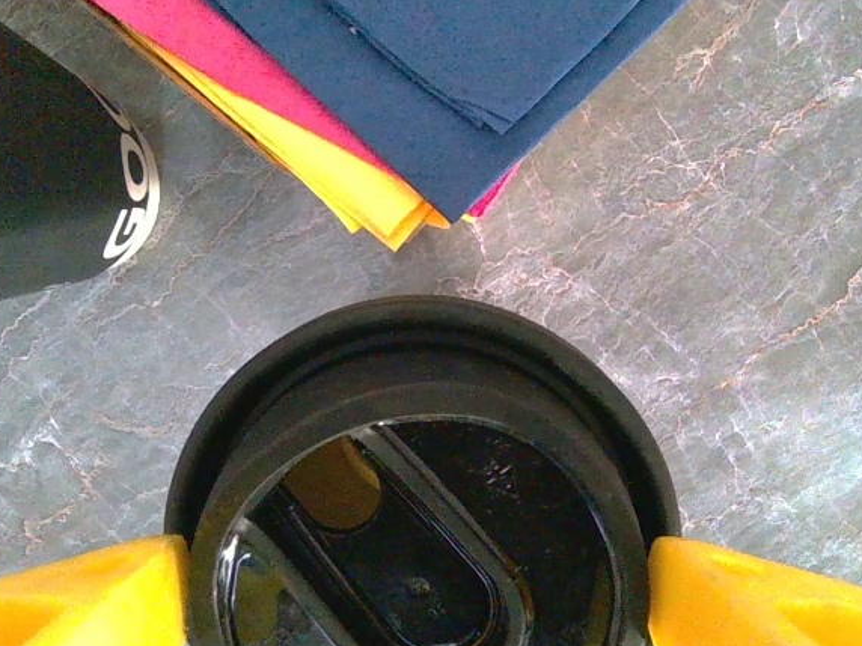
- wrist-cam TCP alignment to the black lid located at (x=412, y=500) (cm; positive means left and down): 0.1, -1.0
